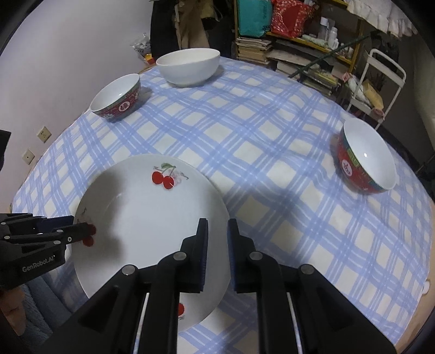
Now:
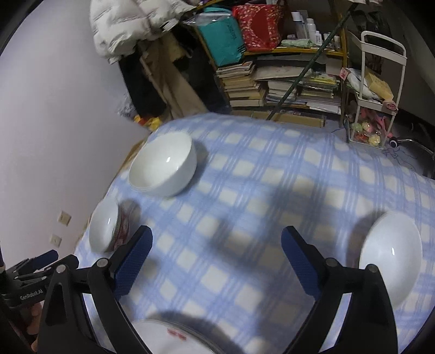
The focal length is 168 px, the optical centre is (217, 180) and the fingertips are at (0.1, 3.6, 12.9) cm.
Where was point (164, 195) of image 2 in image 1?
[180, 84]
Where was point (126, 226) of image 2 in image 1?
[137, 94]
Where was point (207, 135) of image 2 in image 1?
[226, 62]
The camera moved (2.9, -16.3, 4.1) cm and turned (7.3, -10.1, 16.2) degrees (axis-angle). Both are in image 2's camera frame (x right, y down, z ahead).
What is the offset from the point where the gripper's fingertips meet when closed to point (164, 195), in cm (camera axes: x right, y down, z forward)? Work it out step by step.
In image 1: (180, 84)
Lens distortion: too large to triangulate
Estimated depth ≈ 26.3 cm
Right of the camera ≈ -8.5 cm
Down from the camera ≈ 2.5 cm
From the fingertips = (right, down, depth) − fingertips = (-8.5, 2.5, 26.3) − (0.1, 3.6, 12.9) = (-8.6, -1.1, 13.4) cm
Between the fingers? no
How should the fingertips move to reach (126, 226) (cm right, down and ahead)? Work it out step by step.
In image 1: (137, 94)
Lens distortion: too large to triangulate
Estimated depth ≈ 25.5 cm
Right of the camera ≈ -16.0 cm
Down from the camera ≈ 8.1 cm
From the fingertips = (right, down, depth) − fingertips = (-16.0, 8.1, 25.5) − (0.1, 3.6, 12.9) = (-16.1, 4.5, 12.6) cm
Between the fingers? no
